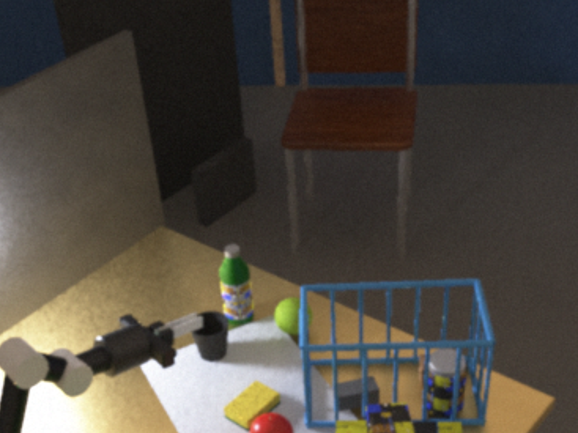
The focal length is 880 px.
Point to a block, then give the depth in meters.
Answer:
(356, 394), 1.587 meters

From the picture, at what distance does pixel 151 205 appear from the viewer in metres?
2.100

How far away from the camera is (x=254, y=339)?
178.0 cm

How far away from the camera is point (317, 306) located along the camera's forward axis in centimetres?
185.9

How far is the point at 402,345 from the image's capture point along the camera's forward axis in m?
1.452

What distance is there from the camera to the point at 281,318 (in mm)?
1751

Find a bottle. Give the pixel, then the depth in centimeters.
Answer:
(237, 287), 176.5 centimeters

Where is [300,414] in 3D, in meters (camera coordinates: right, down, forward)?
(0.021, 0.364, 1.598)

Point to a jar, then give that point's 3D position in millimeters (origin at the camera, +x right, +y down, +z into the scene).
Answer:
(444, 383), at (268, 288, 1521)

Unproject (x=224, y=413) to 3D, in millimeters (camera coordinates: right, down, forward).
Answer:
(-118, 362, 1593)

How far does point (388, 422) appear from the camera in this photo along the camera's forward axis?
133.8cm

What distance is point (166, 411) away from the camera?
1.622m

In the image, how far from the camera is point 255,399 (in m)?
1.600
